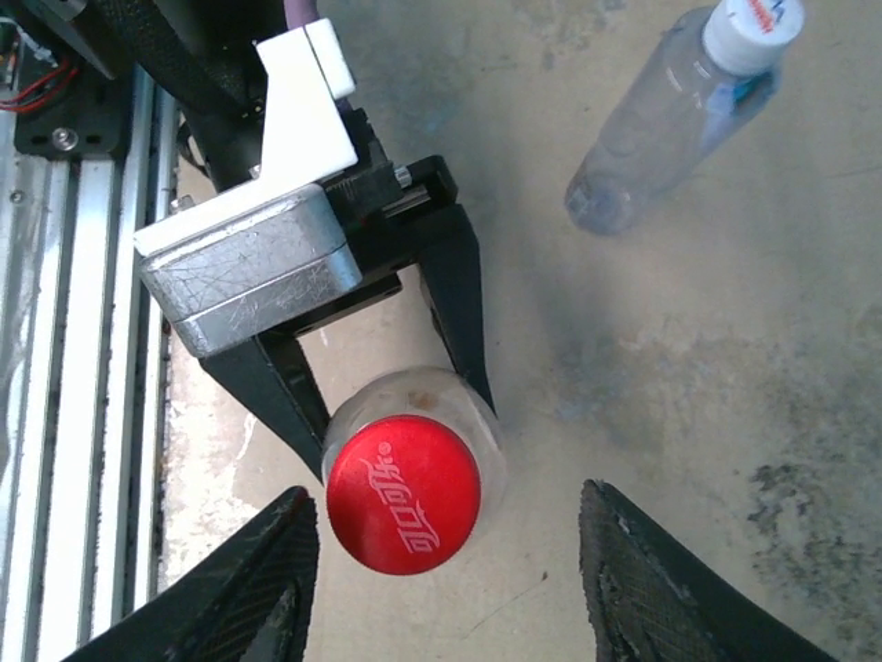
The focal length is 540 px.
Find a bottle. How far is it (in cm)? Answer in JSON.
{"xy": [711, 75], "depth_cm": 22.6}
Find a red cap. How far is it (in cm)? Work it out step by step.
Pixel: (405, 479)
Opposite edges: (403, 415), (403, 574)
Apparent size = 574 - 415 = 159 px
Physical size ≈ 3.0 cm
Depth = focal length · physical size / apparent size = 540 · 3.0 / 159 = 10.2 cm
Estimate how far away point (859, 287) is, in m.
0.384
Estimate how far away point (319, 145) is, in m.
0.116
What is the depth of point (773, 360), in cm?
36.9
